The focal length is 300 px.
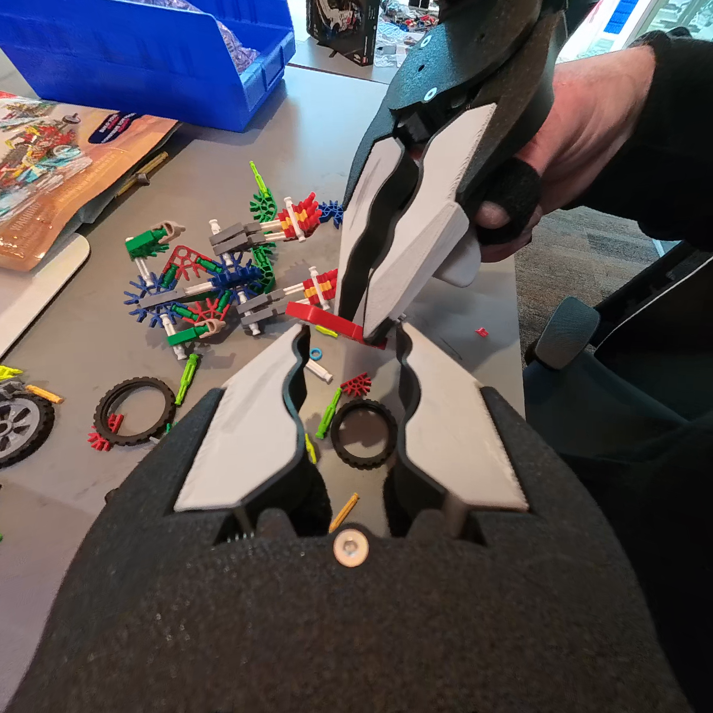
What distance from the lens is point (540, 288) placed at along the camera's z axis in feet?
5.418

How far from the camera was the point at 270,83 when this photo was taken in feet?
1.260

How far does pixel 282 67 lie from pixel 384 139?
1.310ft

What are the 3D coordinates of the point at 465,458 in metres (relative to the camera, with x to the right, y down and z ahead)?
(0.026, 0.024, 0.071)

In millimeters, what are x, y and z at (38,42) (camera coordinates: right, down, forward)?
(-345, -339, 324)

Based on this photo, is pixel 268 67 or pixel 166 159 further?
pixel 268 67

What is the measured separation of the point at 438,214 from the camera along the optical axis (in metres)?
0.115

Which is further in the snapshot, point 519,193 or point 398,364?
point 398,364

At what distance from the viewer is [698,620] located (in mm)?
147

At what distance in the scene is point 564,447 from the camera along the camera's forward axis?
67.6 cm

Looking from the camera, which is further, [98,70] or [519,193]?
[98,70]

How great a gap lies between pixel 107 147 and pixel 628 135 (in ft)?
1.426

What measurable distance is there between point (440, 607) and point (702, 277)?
0.856 m

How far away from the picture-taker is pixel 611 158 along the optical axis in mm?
172

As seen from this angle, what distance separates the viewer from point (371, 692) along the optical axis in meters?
0.037

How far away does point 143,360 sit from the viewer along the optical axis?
21.4 cm

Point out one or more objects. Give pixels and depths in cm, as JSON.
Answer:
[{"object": "black tyre", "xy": [364, 434], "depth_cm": 20.1}, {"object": "blue bin", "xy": [146, 62], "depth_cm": 32.2}]

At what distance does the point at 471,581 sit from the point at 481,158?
12.7 centimetres
